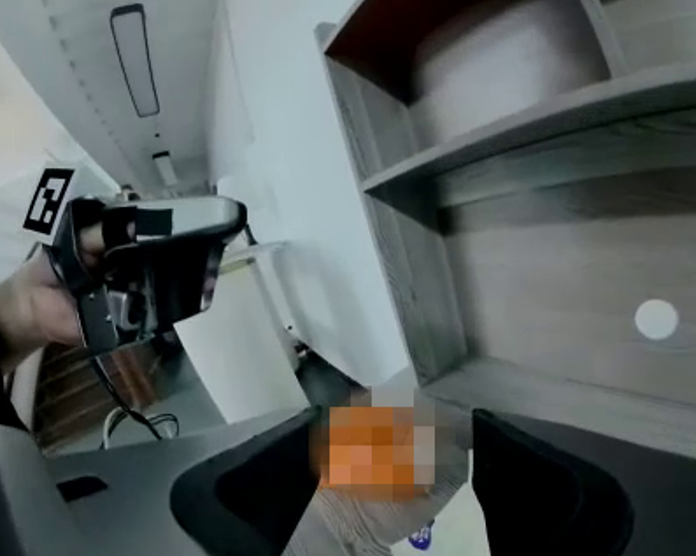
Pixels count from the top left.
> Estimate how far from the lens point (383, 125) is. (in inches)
14.5 in.
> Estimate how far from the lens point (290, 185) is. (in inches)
38.9 in.
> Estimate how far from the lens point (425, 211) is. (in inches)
16.0 in.
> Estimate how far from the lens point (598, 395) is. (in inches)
9.3 in.
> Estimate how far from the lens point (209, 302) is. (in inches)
9.1 in.
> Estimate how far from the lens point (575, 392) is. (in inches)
10.3 in.
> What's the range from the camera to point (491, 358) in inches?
16.2 in.
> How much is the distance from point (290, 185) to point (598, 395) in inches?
41.7 in.
